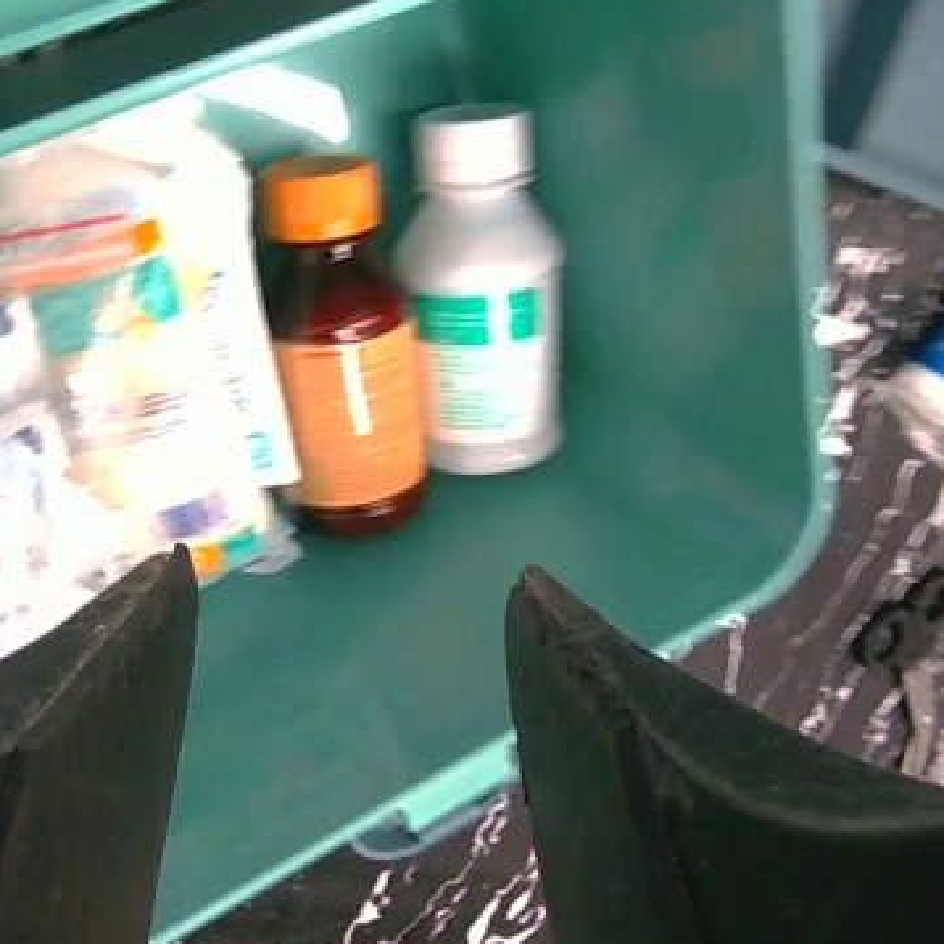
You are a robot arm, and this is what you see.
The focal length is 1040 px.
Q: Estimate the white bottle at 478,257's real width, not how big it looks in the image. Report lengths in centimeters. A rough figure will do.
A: approximately 4 centimeters
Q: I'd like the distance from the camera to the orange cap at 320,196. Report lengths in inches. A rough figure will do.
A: approximately 10 inches
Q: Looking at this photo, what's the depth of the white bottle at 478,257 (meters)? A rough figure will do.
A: approximately 0.27 meters
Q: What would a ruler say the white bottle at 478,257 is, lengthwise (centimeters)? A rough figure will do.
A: approximately 10 centimeters
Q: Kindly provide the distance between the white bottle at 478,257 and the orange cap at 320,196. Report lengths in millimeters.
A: approximately 46 millimeters
